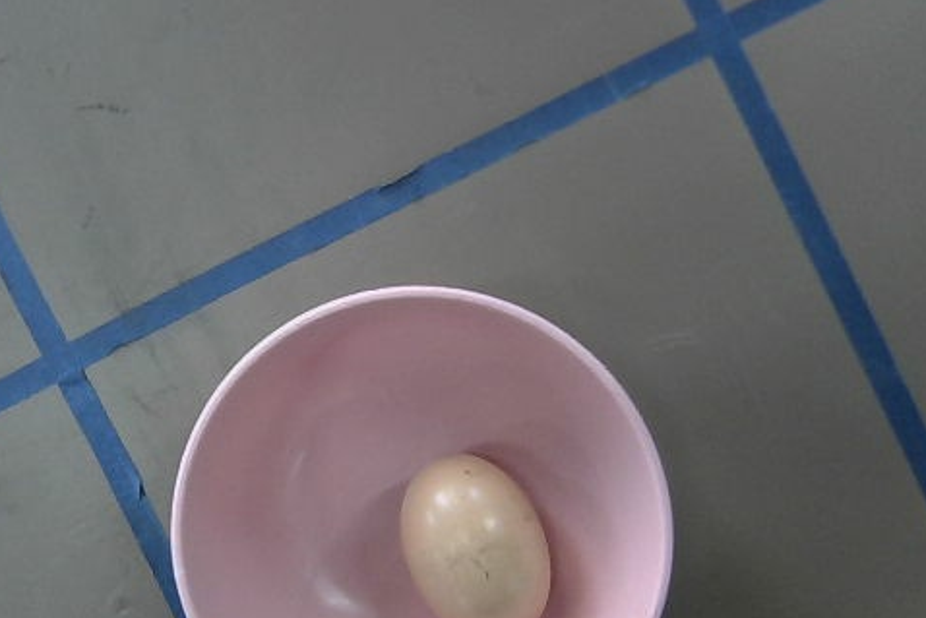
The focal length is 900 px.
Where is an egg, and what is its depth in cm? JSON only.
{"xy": [475, 547], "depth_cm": 25.7}
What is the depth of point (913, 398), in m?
0.284
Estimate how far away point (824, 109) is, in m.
0.283
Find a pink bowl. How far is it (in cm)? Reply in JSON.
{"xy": [390, 378], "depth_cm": 28.6}
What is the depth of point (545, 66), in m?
0.289
